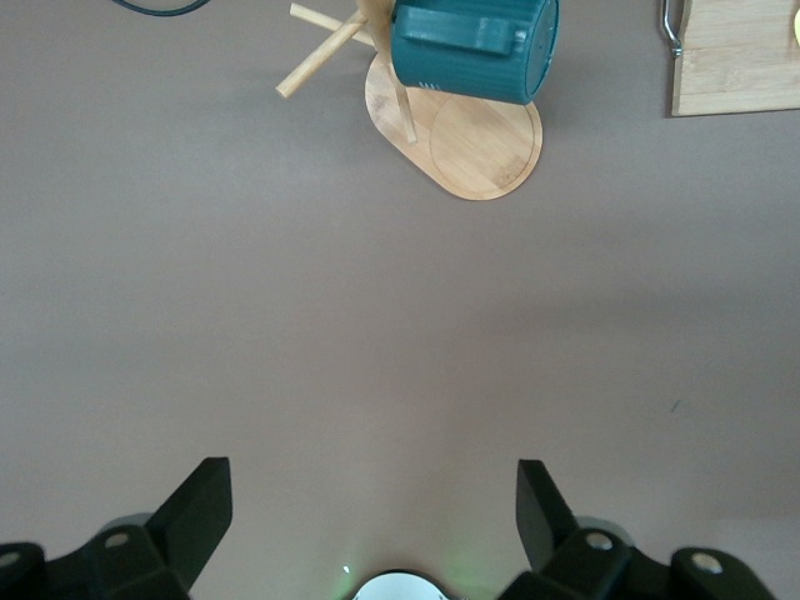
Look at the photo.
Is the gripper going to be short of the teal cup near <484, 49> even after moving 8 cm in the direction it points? yep
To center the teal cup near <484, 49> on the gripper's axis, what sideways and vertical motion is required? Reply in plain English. To center the teal cup near <484, 49> on the tool axis, the gripper moves 60 mm to the right and 210 mm up.
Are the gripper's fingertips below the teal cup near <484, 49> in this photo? Yep.
